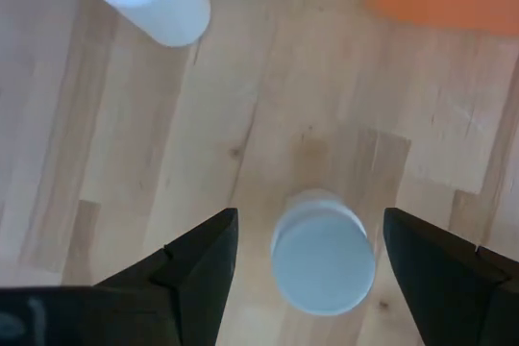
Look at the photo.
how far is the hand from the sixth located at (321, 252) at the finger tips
1.1 cm

